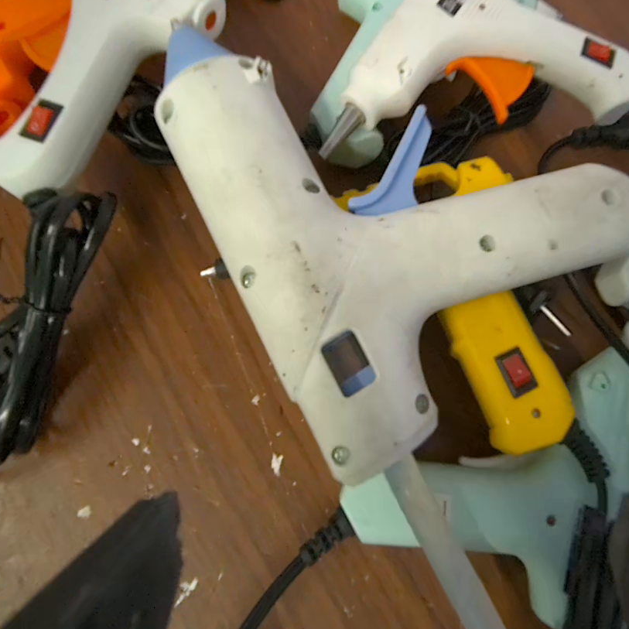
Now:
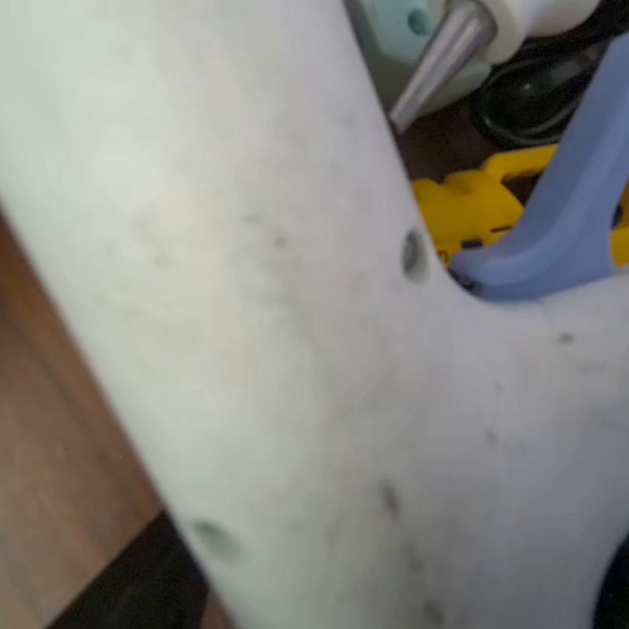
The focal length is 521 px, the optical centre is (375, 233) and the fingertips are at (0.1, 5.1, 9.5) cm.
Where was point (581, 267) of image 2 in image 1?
[398, 203]
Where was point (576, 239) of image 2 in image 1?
[388, 188]
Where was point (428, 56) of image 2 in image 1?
[335, 129]
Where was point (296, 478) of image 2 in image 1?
[267, 239]
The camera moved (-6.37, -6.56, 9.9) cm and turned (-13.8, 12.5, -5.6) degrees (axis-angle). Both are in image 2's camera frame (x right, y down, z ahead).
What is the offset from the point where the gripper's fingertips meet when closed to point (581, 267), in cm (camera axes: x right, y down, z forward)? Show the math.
Match in image 1: (398, 203)
Lens distortion: small
Without the rotation = (398, 203) rotated by (13.8, -12.5, 5.6) degrees = (291, 68)
Shift in x = 291 − 581 = -290 px
Pixels from centre = 291 − 375 = -84 px
Depth = (focal length × move right − pixels from centre × move ahead) / shift = (521 × (-6.37) − (-84) × 9.9) / (-290) = (-3318.77 − (-831.6)) / (-290) = -2487.17 / (-290) = 8.6 cm
Right of the camera = (x − centre x) × depth / focal length = (581 − 375) × 8.6 / 521 = 3.4 cm
Down from the camera = (y − centre y) × depth / focal length = (267 − 233) × 8.6 / 521 = 0.6 cm
From the fingertips = (right, down, depth) − fingertips = (3.4, 0.6, 8.6) − (0.1, 5.1, 9.5) = (3.3, -4.5, -0.9) cm
Between the fingers? no
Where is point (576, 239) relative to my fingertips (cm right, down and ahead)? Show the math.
Match in image 1: (388, 188)
Lens distortion: small
Without the rotation = (388, 188) rotated by (13.8, -12.5, 5.6) degrees = (282, 50)
Shift in x = 282 − 576 = -294 px
Pixels from centre = 282 − 375 = -93 px
Depth = (focal length × move right − pixels from centre × move ahead) / shift = (521 × (-6.37) − (-93) × 9.9) / (-294) = (-3318.77 − (-920.7)) / (-294) = -2398.07 / (-294) = 8.2 cm
Right of the camera = (x − centre x) × depth / focal length = (576 − 375) × 8.2 / 521 = 3.2 cm
Down from the camera = (y − centre y) × depth / focal length = (239 − 233) × 8.2 / 521 = 0.1 cm
From the fingertips = (right, down, depth) − fingertips = (3.2, 0.1, 8.2) − (0.1, 5.1, 9.5) = (3.1, -5.0, -1.3) cm
Between the fingers? no
